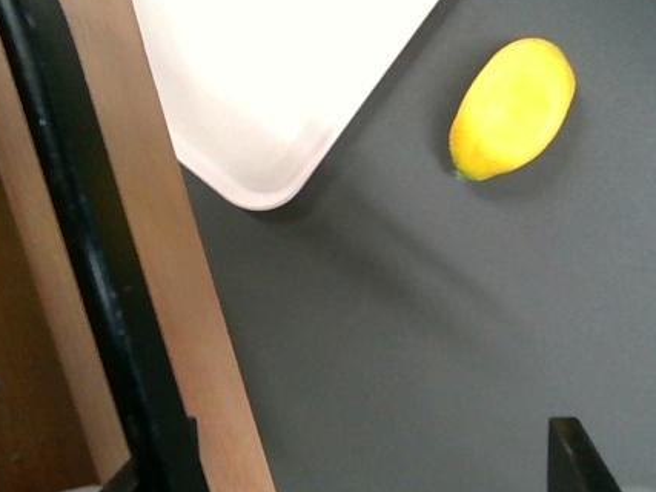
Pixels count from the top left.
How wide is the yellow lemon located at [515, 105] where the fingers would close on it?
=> Approximately 5.3 centimetres
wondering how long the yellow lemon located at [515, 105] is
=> Approximately 8.5 centimetres
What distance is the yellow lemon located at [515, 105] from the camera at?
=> Approximately 31.4 centimetres
